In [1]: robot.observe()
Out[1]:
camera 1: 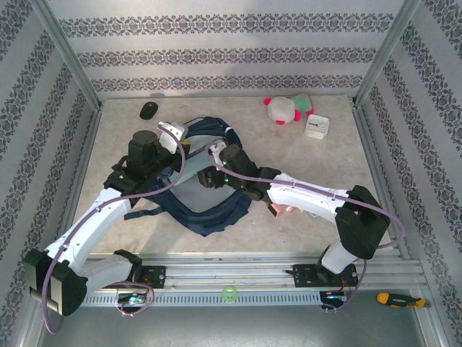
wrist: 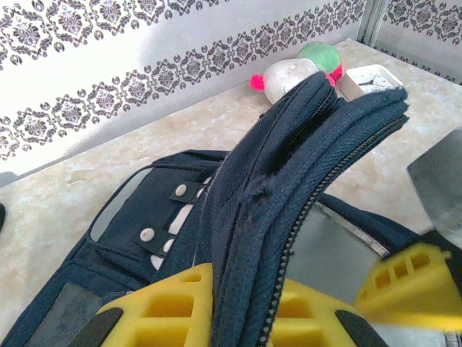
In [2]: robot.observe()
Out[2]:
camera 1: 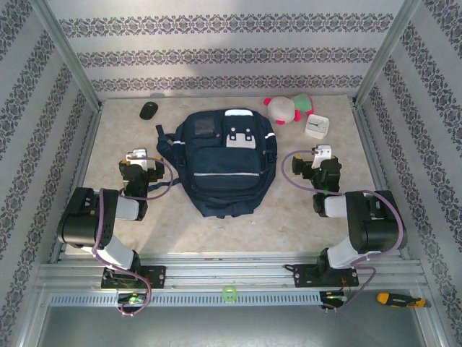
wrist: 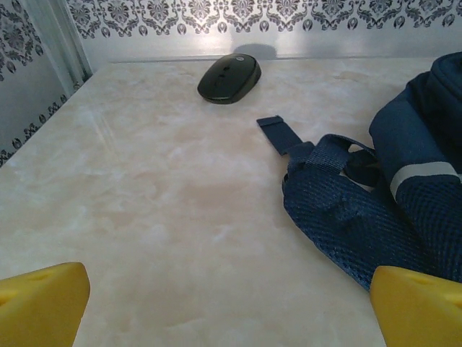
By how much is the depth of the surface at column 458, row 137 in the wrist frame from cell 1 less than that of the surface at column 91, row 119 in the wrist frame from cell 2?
22.8cm

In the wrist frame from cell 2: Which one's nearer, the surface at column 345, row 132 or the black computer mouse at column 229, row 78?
The surface at column 345, row 132

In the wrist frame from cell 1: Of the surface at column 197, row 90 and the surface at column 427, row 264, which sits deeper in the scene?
The surface at column 197, row 90

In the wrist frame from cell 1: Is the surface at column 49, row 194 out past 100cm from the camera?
No

